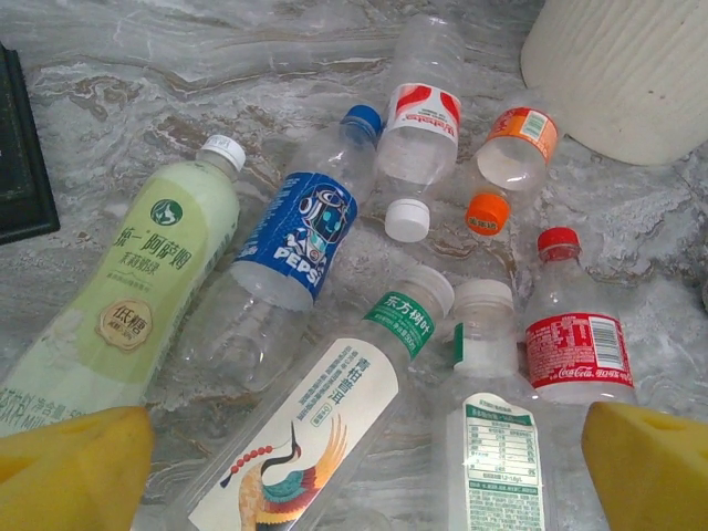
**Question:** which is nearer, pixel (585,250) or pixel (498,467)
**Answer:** pixel (498,467)

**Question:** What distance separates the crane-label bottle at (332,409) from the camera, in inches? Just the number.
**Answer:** 9

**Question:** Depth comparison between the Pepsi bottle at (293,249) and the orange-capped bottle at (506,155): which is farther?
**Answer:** orange-capped bottle

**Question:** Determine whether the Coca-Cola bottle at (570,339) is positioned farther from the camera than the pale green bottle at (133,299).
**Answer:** yes

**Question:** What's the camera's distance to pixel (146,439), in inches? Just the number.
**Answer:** 4

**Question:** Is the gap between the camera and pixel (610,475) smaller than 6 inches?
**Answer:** yes

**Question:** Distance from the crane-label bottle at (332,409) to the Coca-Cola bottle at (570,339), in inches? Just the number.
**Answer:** 6

